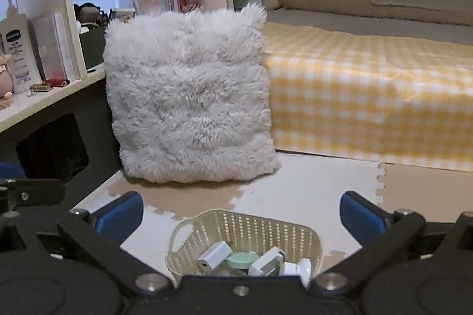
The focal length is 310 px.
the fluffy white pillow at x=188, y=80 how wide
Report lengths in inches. 14
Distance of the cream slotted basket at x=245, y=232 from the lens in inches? 18
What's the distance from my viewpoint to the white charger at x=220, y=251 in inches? 17
